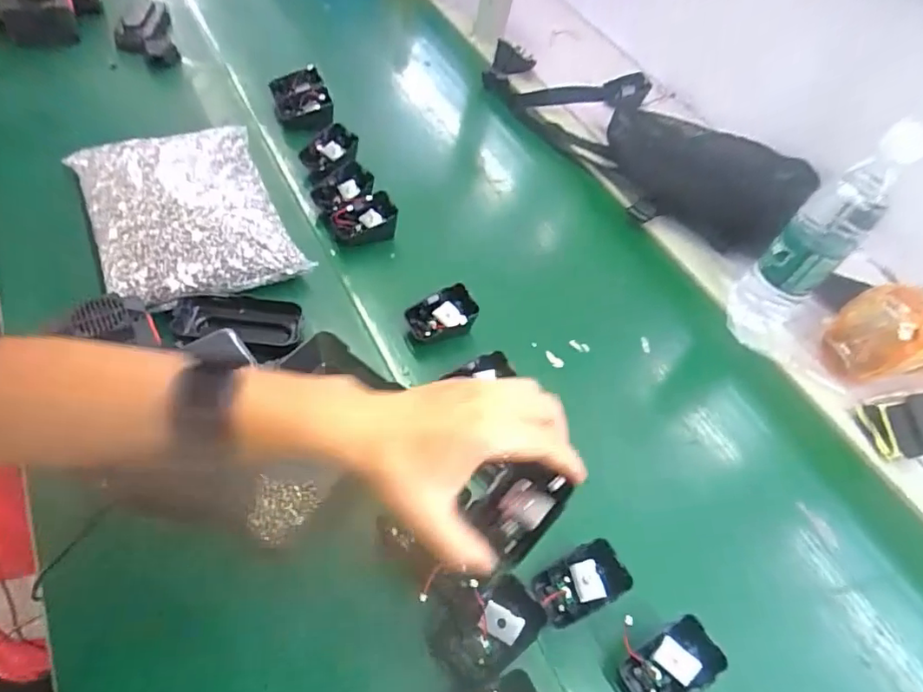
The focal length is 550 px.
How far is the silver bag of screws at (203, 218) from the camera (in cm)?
55.6
